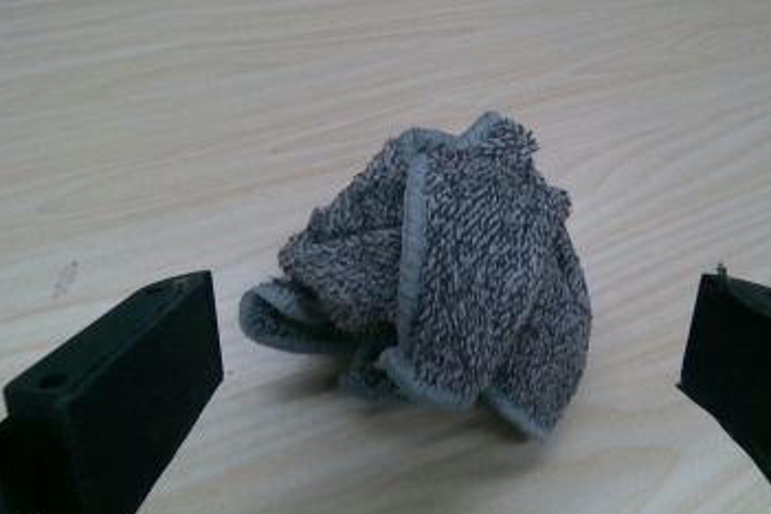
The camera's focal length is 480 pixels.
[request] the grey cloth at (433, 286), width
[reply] That'd be about 0.090 m.
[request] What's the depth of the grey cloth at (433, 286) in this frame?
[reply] Looks like 0.114 m.
